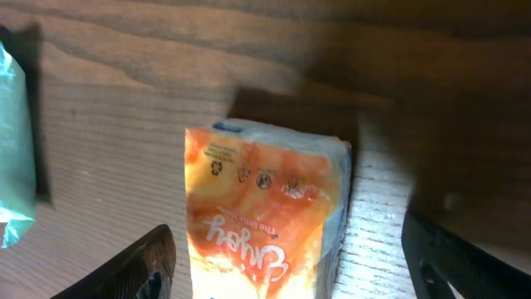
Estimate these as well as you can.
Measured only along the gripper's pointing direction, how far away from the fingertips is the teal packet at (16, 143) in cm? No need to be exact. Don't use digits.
Seven centimetres

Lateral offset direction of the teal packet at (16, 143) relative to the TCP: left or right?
Left

